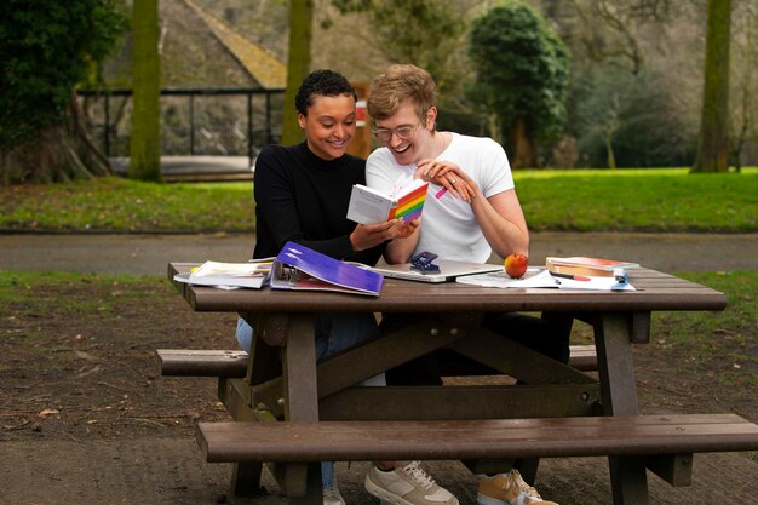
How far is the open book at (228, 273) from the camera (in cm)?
448.4
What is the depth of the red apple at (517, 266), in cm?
479.7
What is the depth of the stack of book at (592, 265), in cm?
492.6
